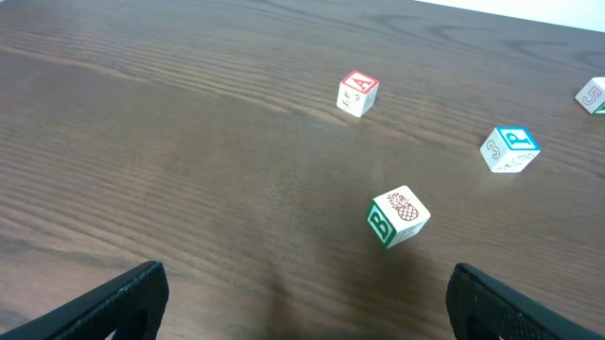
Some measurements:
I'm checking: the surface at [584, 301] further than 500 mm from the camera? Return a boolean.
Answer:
False
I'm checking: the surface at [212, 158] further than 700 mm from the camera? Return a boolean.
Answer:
False
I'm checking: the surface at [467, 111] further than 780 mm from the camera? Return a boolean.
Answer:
False
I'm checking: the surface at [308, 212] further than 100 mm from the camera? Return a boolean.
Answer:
True
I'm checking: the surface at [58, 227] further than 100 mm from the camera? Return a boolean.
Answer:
True
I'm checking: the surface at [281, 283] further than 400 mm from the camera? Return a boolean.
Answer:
False
